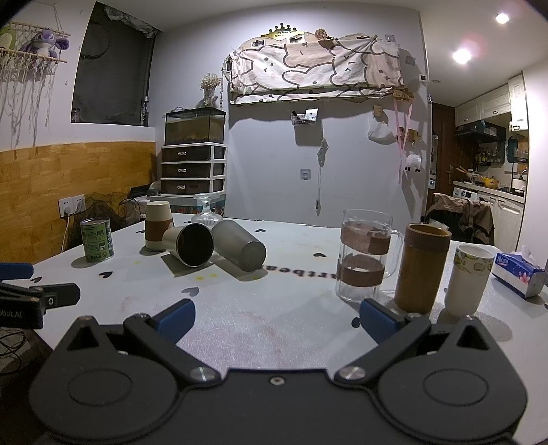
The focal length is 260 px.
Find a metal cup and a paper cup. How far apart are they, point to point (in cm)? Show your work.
Metal cup: at (189, 243), depth ≈ 45.3 cm
Paper cup: at (472, 262), depth ≈ 26.6 cm
Gap in the image plane ≈ 42.5 cm
Depth gap = 45.3 − 26.6 = 18.7 cm
Distance = √(gap in the image plane² + depth gap²) = √(42.5² + 18.7²) = 46.4 cm
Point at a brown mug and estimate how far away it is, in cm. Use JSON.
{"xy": [425, 243], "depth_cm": 30.0}
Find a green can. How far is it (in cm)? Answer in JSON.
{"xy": [96, 229], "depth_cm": 42.6}
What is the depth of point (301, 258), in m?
0.521
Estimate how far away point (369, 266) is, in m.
0.338
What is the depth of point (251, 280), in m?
0.422
